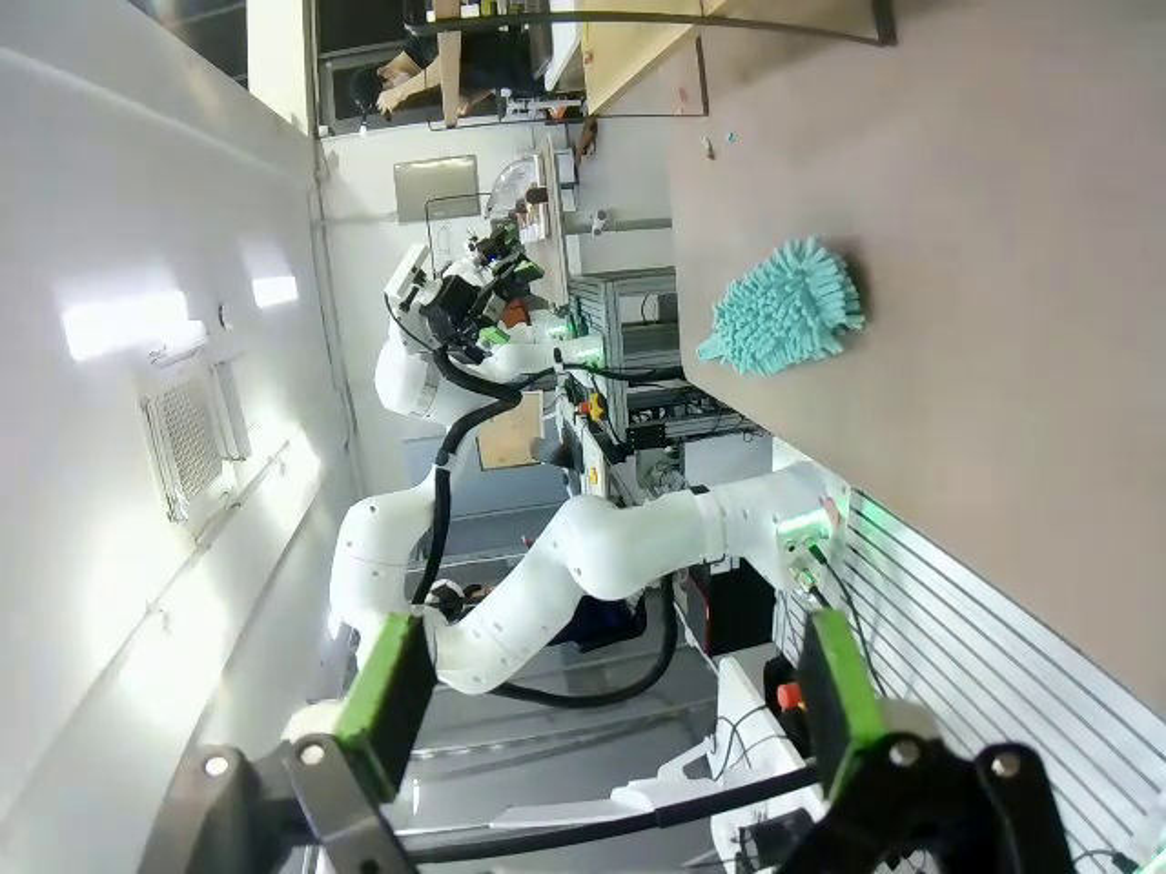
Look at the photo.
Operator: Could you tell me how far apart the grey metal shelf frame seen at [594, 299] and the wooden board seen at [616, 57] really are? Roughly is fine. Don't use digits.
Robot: one thousand nine hundred seventy-three millimetres
